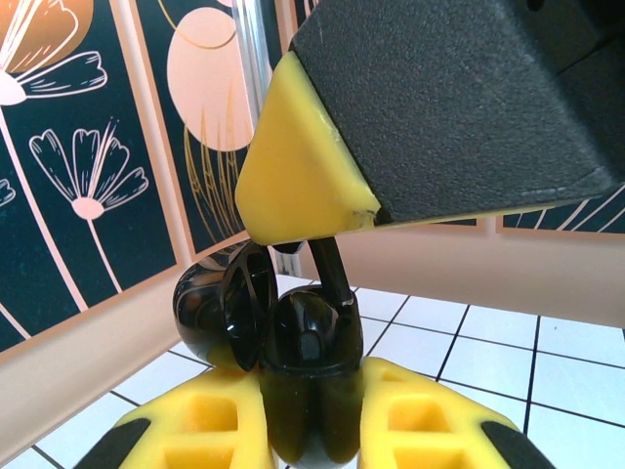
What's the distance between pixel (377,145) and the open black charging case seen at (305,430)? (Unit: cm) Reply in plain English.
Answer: The distance of pixel (377,145) from the open black charging case seen at (305,430) is about 5.2cm.
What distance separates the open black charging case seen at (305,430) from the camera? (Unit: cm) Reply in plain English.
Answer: The open black charging case seen at (305,430) lies at roughly 7.0cm from the camera.
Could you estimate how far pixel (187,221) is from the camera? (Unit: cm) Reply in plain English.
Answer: Pixel (187,221) lies at roughly 67.6cm from the camera.
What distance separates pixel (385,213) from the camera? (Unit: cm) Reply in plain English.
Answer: The photo places pixel (385,213) at a depth of 6.2cm.
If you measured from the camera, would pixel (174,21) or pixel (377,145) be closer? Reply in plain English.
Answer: Of pixel (174,21) and pixel (377,145), the shallower in depth is pixel (377,145).
